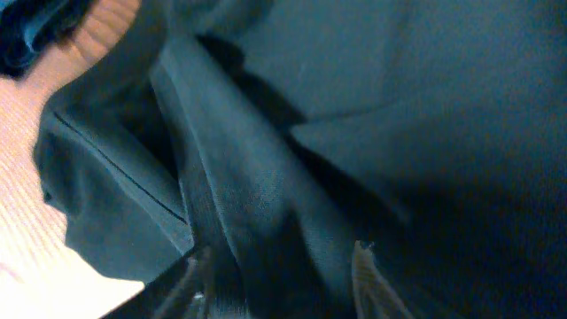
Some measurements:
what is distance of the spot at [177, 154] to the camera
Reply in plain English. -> It's about 0.152 m away.
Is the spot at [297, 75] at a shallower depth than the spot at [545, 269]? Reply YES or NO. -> NO
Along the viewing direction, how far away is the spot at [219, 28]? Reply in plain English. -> About 0.178 m.
